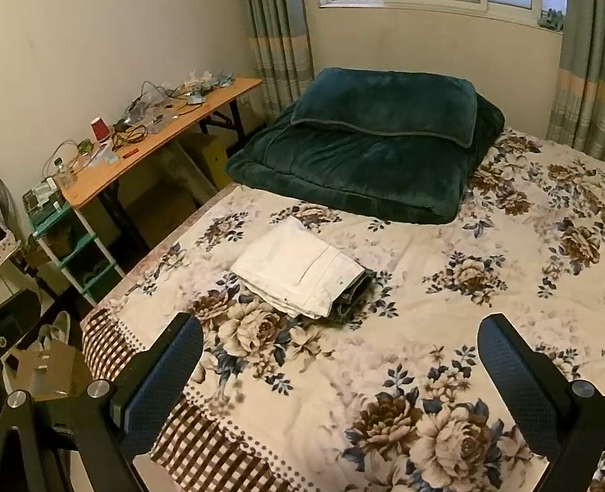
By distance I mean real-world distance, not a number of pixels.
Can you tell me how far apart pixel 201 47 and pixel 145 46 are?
1.410ft

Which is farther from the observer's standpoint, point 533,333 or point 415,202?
point 415,202

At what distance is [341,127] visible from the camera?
125.8cm

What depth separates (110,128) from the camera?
167.7cm

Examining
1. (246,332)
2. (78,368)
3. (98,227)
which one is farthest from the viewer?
(98,227)

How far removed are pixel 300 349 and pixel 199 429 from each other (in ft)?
1.169

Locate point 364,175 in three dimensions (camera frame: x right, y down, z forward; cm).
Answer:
(22.1, -24.9, 116.3)

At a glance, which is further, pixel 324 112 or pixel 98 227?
pixel 98 227

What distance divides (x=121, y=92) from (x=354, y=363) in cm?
191.3

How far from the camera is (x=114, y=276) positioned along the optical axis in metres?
1.632

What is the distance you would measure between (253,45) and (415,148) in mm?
1704

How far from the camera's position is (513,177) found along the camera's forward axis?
1.145 m

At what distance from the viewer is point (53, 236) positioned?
4.324 feet

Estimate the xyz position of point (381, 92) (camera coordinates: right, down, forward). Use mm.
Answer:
(307, -609, 1216)

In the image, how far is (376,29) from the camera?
1685mm

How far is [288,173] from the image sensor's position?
1.307 m

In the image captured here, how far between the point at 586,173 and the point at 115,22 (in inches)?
102.38

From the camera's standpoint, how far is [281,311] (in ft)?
3.191

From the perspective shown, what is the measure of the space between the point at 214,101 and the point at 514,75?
1643 mm

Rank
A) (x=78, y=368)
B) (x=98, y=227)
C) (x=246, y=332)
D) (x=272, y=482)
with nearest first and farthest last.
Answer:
(x=272, y=482), (x=246, y=332), (x=78, y=368), (x=98, y=227)

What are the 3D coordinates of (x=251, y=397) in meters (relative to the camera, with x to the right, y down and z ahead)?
(-0.138, 0.391, 0.801)

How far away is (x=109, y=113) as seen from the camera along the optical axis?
5.443 ft

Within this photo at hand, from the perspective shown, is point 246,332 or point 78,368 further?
point 78,368
